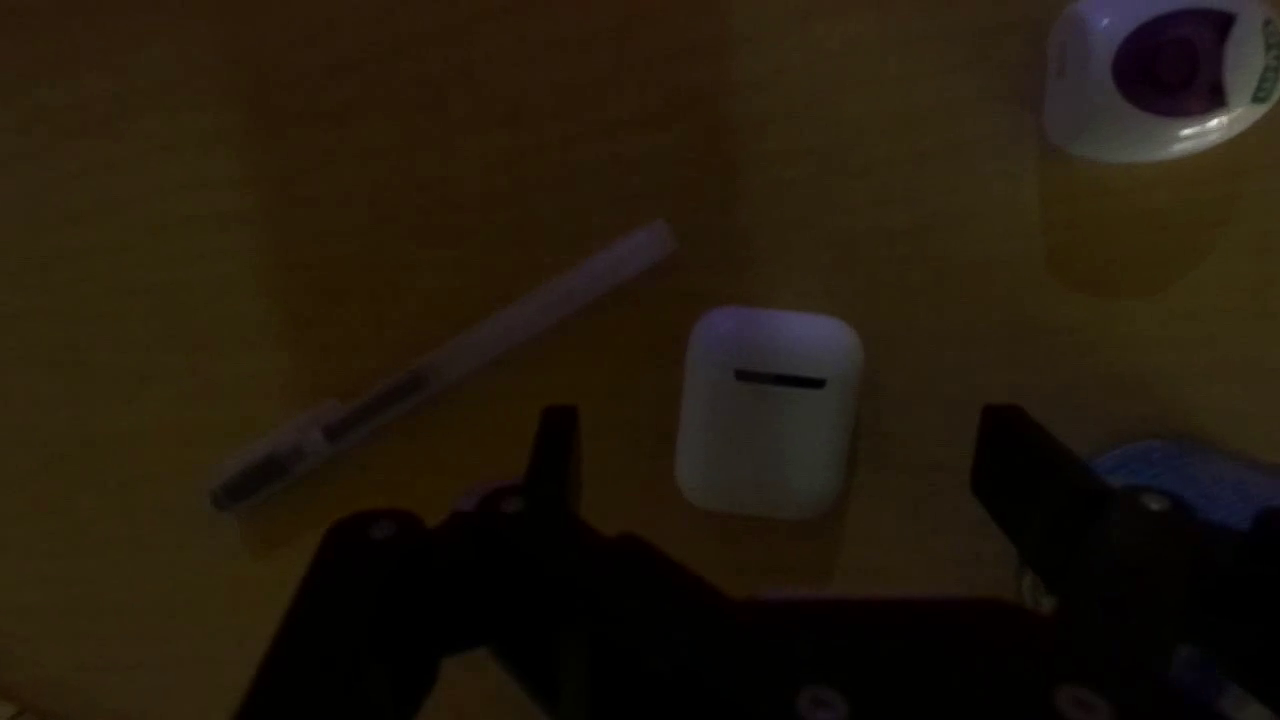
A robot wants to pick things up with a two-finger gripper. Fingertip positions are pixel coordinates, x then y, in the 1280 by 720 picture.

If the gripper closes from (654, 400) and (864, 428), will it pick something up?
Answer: Yes

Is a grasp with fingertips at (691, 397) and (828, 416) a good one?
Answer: No

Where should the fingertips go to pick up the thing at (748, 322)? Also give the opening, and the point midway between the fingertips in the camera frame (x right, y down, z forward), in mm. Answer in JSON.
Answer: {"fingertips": [[636, 395], [883, 419]], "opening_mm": 64, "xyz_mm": [30, 12, 191]}

